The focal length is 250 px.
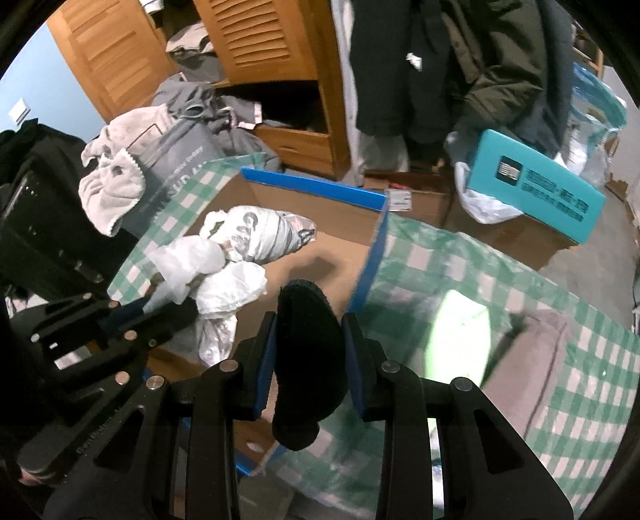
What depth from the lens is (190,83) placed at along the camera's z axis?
2.030 feet

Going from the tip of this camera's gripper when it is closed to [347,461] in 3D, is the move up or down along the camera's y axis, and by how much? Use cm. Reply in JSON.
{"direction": "down", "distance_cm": 19.0}

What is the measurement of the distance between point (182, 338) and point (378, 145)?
730 mm

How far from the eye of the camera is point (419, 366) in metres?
0.243

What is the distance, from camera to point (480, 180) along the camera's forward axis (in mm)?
385

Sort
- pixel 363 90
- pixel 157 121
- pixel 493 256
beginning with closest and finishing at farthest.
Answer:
pixel 493 256 < pixel 363 90 < pixel 157 121

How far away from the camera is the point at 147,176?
18.08 inches

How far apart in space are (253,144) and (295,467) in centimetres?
97.0

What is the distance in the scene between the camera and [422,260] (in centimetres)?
31.4

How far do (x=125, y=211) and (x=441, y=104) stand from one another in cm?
70.6

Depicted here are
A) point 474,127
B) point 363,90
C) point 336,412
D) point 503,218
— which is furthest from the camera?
point 363,90

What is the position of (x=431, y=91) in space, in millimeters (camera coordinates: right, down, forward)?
(250, -344, 374)

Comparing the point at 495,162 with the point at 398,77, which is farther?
the point at 398,77

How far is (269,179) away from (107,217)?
0.369 meters

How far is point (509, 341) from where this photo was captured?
0.771ft

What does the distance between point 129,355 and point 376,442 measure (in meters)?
0.256

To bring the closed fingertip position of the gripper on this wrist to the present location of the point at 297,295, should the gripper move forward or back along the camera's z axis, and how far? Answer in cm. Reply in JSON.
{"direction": "back", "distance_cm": 1.9}

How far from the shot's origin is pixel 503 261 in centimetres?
27.1

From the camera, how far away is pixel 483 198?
396 mm

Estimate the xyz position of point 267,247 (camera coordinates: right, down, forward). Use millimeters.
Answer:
(-26, -7, 152)

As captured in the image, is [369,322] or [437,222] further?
[437,222]

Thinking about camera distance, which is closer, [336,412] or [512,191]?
[336,412]

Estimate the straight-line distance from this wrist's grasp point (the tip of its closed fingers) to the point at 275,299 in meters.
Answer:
0.216

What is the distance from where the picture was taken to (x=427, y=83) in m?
0.368

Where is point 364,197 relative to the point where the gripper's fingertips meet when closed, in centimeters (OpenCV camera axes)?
(6.0, -10.5, 13.7)

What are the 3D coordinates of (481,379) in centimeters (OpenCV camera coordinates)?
(21.4, 14.9, 22.4)

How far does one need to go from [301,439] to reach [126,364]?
0.095m
